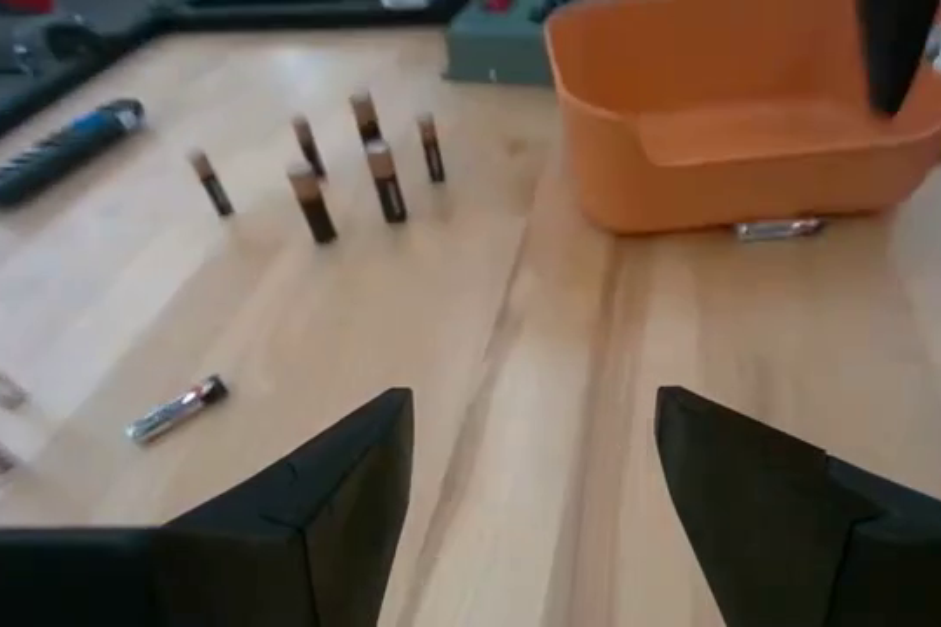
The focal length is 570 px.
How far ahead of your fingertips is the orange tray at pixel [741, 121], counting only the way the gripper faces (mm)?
The orange tray at pixel [741, 121] is 302 mm ahead.
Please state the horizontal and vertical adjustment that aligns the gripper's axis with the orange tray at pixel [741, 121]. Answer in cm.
In the end effector's frame, pointing the fingers straight at the orange tray at pixel [741, 121] calls for a shift of 16.1 cm right and 5.2 cm up.
